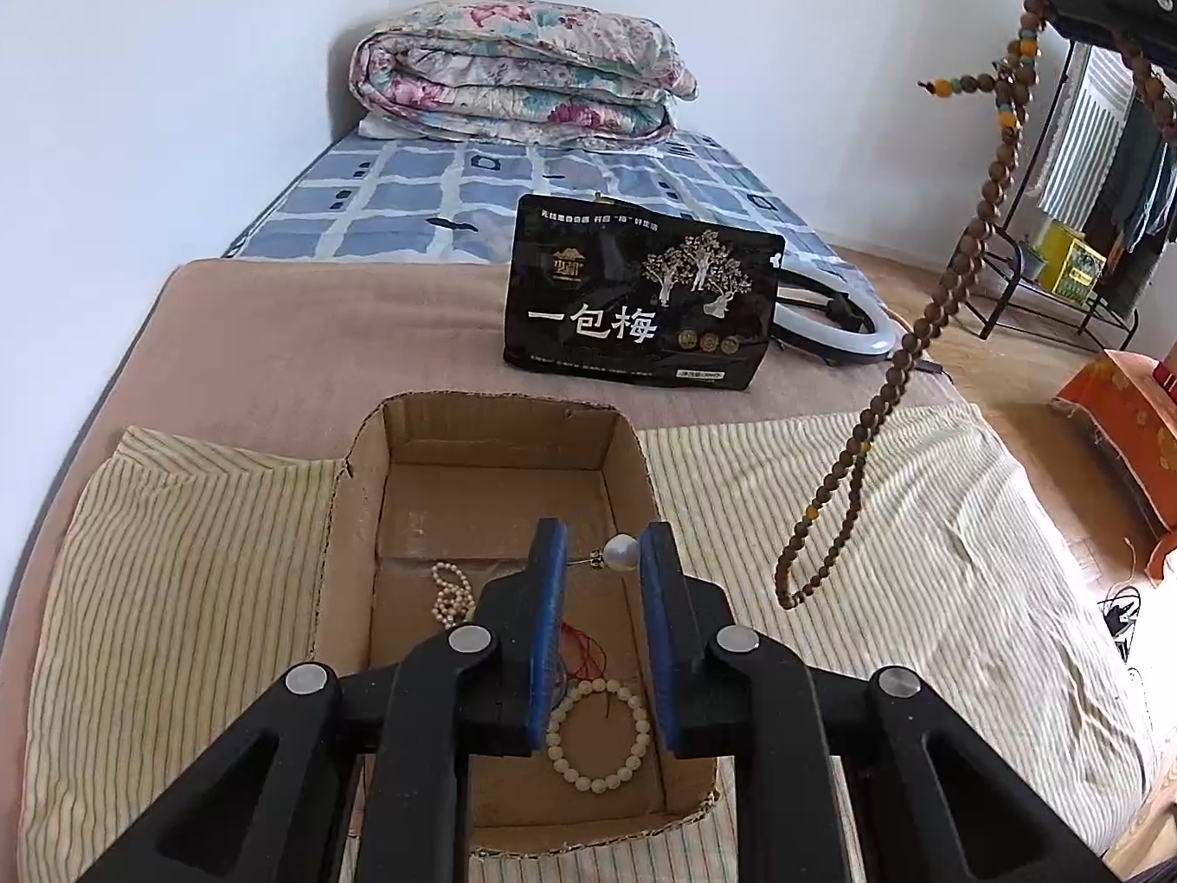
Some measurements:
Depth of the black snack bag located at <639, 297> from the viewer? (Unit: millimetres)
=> 449 millimetres
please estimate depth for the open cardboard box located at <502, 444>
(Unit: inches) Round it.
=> 14 inches
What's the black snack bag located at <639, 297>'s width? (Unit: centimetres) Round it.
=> 15 centimetres
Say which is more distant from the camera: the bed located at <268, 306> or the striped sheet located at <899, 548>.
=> the bed
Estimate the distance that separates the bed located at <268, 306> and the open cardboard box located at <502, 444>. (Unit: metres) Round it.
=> 0.31 metres
